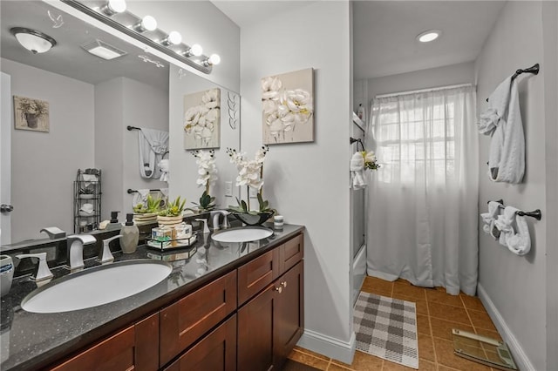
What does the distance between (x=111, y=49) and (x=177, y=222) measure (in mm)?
916

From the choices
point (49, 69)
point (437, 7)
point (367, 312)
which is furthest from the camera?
point (367, 312)

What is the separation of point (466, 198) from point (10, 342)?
10.8 ft

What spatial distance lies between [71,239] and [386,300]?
101 inches

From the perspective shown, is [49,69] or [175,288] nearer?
[175,288]

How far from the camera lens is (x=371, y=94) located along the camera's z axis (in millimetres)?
3109

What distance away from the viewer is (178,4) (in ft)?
5.15

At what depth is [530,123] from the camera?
1.46 m

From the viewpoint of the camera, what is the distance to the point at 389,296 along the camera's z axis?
2.56 m

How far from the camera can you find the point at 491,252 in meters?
2.22

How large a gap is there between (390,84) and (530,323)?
2559mm

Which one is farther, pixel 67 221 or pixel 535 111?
pixel 535 111

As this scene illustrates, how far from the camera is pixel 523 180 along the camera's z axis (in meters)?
1.54

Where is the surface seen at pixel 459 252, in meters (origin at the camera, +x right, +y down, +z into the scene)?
(1.94, 0.72, 2.69)

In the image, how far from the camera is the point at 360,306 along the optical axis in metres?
2.37

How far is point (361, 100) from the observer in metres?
3.12

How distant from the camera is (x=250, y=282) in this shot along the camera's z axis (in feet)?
3.97

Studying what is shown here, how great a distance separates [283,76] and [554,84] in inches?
59.6

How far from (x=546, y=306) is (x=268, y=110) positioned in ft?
6.60

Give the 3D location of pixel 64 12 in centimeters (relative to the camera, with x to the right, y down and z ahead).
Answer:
(-91, -73, 106)

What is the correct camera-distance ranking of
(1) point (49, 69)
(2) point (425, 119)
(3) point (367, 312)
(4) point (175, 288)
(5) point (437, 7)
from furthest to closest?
(2) point (425, 119) > (3) point (367, 312) > (5) point (437, 7) > (1) point (49, 69) > (4) point (175, 288)

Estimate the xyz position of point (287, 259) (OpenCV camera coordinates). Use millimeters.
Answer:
(52, 465, 1579)

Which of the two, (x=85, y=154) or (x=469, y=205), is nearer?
(x=85, y=154)
